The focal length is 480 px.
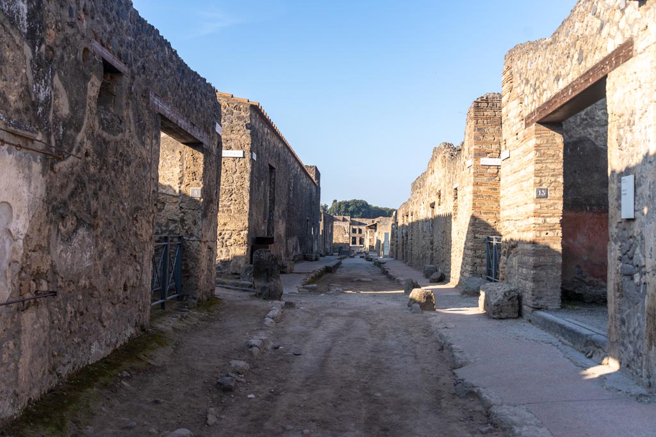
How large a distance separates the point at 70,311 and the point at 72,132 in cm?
137

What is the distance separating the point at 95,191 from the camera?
410 centimetres

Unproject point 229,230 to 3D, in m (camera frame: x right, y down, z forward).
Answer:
(-2.51, 0.31, 12.29)

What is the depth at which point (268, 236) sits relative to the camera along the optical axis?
1441 centimetres

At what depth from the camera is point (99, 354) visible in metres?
4.11

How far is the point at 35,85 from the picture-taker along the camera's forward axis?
10.3ft

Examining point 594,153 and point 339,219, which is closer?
point 594,153

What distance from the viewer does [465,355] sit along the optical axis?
5.09 meters

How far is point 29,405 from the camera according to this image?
2.99m

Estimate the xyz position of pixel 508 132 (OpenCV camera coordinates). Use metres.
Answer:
(2.97, -1.42, 7.91)

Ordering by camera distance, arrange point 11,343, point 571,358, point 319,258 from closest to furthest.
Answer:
1. point 11,343
2. point 571,358
3. point 319,258

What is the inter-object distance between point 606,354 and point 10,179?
4.90 m

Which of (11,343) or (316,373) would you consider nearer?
(11,343)

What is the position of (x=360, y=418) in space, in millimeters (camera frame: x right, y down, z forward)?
(253, 1536, 3697)

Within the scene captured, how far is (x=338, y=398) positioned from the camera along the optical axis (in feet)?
13.5

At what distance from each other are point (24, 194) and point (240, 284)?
7.52 metres

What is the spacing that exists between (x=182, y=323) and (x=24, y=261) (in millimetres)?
3120

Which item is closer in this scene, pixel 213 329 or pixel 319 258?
pixel 213 329

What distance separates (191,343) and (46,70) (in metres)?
3.21

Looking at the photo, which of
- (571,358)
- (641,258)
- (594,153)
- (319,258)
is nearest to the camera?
(641,258)

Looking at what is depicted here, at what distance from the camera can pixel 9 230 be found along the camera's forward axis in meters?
2.86

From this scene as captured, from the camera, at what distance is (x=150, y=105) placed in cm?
536

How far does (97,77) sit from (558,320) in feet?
17.9
